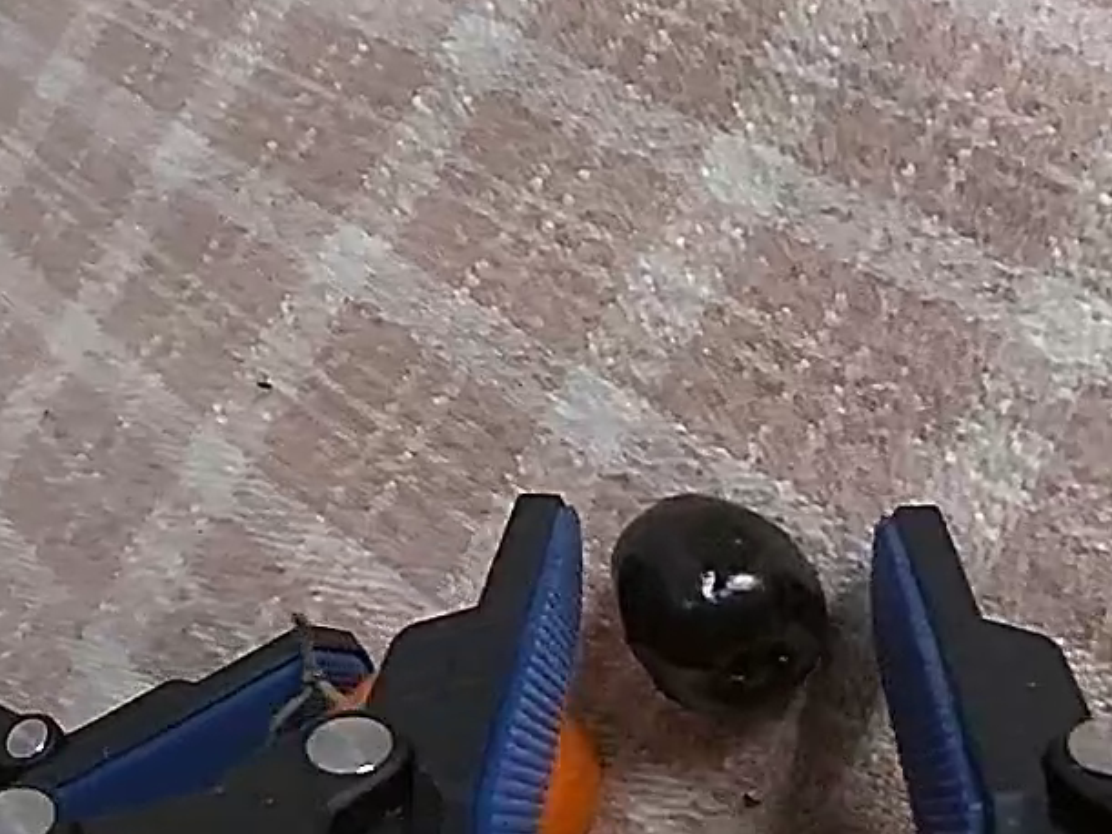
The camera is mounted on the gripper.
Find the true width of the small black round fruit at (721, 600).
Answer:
2.2 cm
